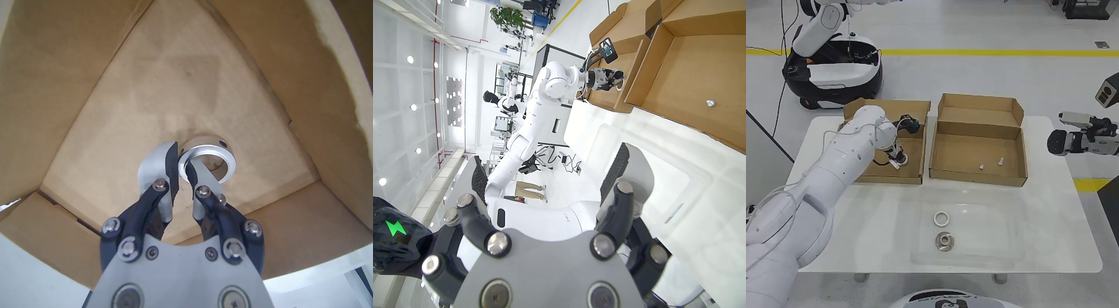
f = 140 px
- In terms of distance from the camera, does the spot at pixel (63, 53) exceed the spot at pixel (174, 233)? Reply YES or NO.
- NO.
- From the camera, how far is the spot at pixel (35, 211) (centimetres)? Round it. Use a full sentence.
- The camera sees the spot at pixel (35, 211) at a depth of 18 centimeters.
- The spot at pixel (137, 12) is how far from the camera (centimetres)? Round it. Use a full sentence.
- In camera coordinates, the spot at pixel (137, 12) has a depth of 8 centimeters.
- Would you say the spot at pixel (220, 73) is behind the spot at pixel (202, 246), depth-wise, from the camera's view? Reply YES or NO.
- YES.
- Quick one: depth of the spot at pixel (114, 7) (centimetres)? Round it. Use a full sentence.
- The camera sees the spot at pixel (114, 7) at a depth of 7 centimeters.
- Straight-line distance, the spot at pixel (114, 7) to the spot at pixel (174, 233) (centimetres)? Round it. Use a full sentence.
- The straight-line distance between the spot at pixel (114, 7) and the spot at pixel (174, 233) is 23 centimeters.
